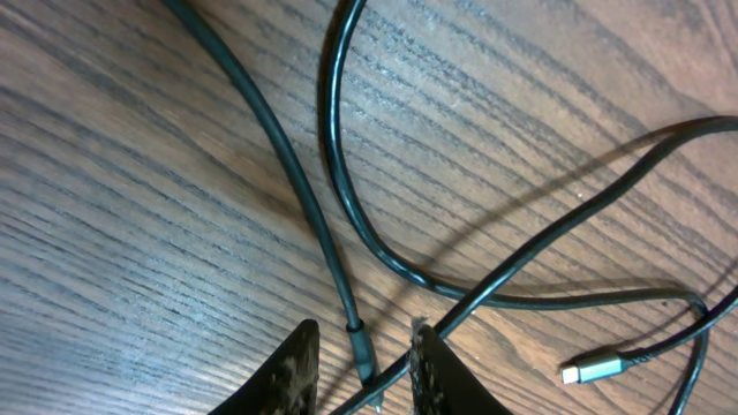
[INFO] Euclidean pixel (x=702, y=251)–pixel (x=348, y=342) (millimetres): 168
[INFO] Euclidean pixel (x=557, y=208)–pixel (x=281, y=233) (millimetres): 98
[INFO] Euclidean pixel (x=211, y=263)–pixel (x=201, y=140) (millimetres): 36
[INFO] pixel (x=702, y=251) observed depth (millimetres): 172
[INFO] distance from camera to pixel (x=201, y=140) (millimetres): 94
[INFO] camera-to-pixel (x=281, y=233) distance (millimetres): 110
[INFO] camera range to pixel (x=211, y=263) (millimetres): 108
